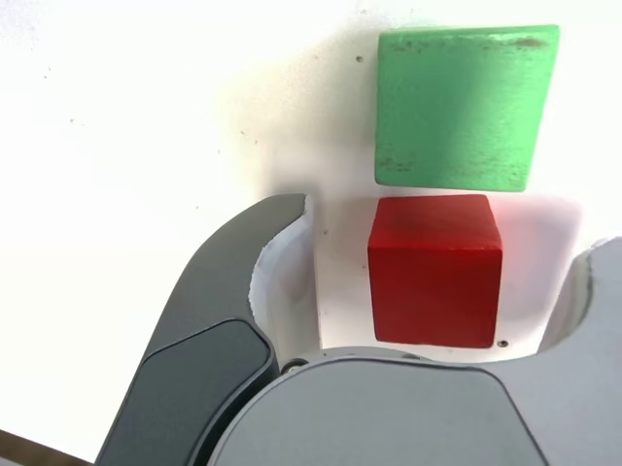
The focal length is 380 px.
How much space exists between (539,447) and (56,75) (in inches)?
8.08

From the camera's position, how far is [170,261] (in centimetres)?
20.2

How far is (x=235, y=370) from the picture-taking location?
0.066 m

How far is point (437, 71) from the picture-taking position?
0.299 ft

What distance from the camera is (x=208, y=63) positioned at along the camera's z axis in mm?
145

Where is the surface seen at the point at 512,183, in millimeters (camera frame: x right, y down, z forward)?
(54, -13, 100)

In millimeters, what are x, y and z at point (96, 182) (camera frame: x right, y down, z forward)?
(-105, -26, 188)

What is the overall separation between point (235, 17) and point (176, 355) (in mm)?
119

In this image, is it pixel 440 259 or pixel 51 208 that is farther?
pixel 51 208

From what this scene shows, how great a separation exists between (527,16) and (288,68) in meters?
0.078

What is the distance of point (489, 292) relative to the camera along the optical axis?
118 millimetres

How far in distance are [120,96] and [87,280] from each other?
0.122 meters

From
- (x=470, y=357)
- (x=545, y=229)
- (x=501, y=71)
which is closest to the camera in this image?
(x=501, y=71)

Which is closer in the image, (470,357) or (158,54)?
(158,54)

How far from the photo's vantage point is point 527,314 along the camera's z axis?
0.537ft

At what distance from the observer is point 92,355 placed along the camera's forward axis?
269 millimetres

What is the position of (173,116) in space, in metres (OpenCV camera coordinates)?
(-0.057, -0.049, 0.160)

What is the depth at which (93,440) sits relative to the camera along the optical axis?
0.337 metres

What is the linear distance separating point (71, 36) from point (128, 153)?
0.166 feet

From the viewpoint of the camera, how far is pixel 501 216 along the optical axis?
14.5 cm

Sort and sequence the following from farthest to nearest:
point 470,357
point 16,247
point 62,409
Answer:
1. point 62,409
2. point 16,247
3. point 470,357

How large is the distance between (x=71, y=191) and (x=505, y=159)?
0.200 m

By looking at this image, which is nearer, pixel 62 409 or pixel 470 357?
pixel 470 357
